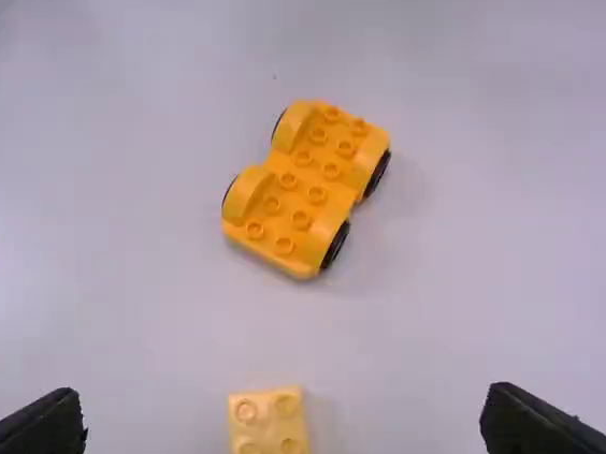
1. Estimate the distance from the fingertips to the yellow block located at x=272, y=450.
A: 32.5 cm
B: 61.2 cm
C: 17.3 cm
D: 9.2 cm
D
